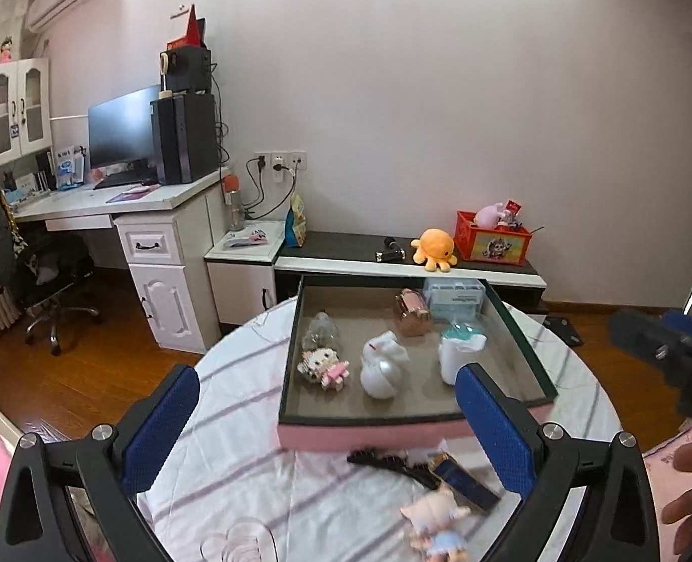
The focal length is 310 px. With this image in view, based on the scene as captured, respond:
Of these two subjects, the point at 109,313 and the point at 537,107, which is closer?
the point at 537,107

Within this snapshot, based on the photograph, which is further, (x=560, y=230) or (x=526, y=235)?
(x=560, y=230)

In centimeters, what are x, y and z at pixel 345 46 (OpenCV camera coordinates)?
(1.6, -101.6, 106.1)

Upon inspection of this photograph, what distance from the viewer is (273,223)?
4.703 feet

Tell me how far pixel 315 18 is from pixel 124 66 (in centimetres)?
106.7

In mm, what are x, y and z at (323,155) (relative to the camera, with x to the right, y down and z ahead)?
(-98, -568, 1324)

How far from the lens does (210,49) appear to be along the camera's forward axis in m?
1.053

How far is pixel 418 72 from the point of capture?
1105 millimetres

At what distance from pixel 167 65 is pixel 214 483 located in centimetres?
133.1

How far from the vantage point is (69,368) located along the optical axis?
1039 millimetres

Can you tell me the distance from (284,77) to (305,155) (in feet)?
1.273

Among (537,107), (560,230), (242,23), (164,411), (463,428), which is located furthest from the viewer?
(560,230)

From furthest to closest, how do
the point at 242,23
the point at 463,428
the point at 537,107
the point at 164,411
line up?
1. the point at 537,107
2. the point at 242,23
3. the point at 463,428
4. the point at 164,411

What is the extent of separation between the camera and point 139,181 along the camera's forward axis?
3.708 feet

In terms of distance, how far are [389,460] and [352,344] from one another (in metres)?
0.169

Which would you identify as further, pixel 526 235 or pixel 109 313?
pixel 109 313

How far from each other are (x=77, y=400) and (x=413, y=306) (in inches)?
57.60

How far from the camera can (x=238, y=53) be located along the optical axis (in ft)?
3.515

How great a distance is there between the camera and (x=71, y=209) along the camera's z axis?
0.919 m

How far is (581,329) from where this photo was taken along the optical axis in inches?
59.40

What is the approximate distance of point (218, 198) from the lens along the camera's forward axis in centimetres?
125.0

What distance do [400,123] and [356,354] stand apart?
1187 mm

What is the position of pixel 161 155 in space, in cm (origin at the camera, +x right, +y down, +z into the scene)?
(-72.1, -49.9, 99.3)
